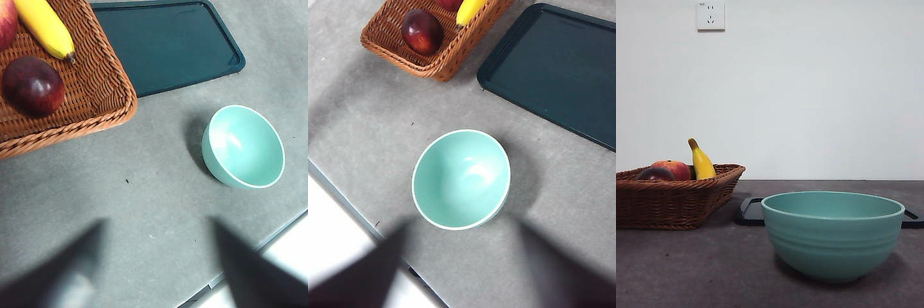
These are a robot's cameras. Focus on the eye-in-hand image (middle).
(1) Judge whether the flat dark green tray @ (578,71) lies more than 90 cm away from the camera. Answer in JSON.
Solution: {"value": false}
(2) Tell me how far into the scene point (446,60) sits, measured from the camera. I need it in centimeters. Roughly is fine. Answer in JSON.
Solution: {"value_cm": 40}
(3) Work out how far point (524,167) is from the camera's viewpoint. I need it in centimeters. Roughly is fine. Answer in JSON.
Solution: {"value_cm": 36}
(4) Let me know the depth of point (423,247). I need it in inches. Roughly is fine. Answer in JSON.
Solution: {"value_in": 15}
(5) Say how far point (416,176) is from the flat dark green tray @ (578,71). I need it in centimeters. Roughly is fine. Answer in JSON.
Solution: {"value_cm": 25}
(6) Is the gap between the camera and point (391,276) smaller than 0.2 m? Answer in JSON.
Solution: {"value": true}
